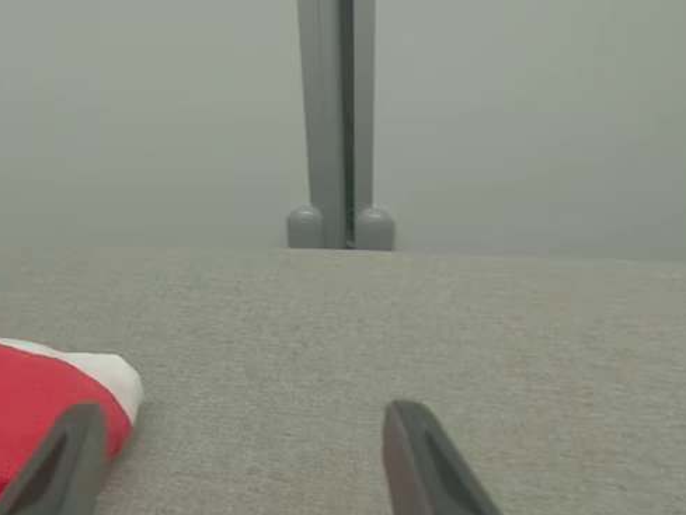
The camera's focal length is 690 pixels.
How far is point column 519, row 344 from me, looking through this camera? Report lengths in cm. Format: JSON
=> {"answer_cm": 31.9}
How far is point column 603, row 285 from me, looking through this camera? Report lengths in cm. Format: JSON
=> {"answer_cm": 37.6}
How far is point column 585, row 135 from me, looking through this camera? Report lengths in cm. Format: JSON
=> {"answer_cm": 67.0}
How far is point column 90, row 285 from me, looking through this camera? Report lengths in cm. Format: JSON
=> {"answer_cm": 38.0}
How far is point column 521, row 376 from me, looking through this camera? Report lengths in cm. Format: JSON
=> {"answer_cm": 29.6}
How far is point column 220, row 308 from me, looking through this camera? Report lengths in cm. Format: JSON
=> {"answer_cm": 35.0}
